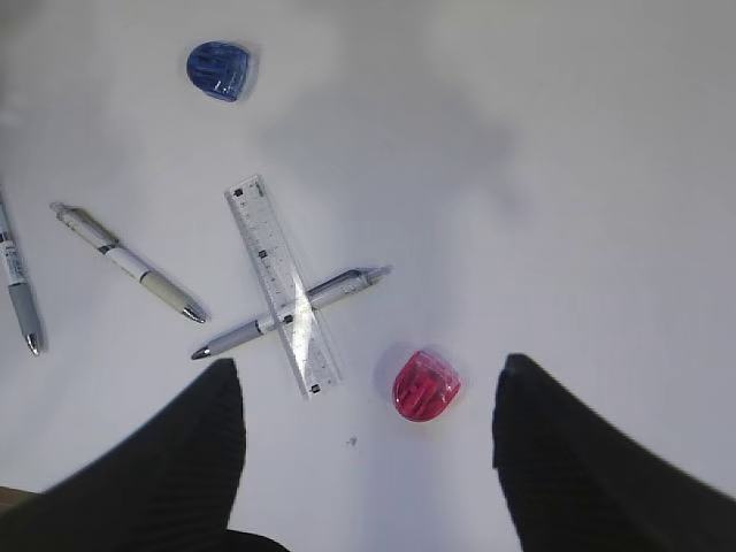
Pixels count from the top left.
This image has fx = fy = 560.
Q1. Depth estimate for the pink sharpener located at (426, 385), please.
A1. 0.364 metres

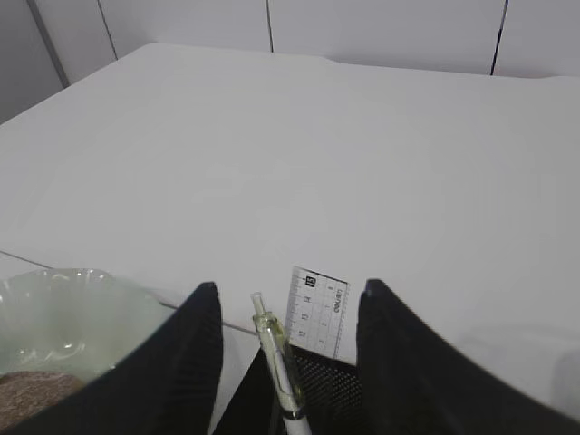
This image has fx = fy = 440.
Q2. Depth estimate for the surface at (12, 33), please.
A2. 1.037 metres

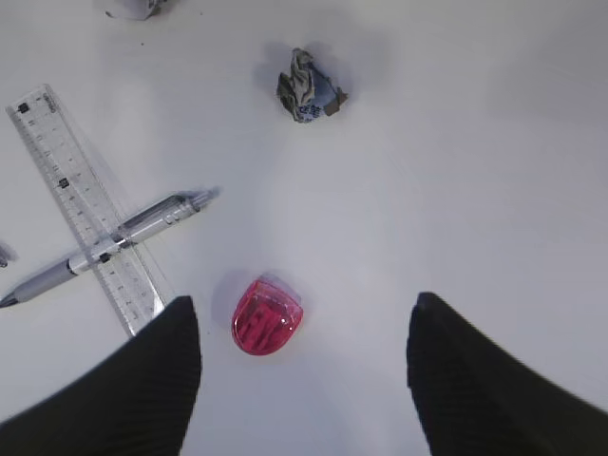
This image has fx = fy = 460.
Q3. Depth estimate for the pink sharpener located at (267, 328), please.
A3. 0.279 metres

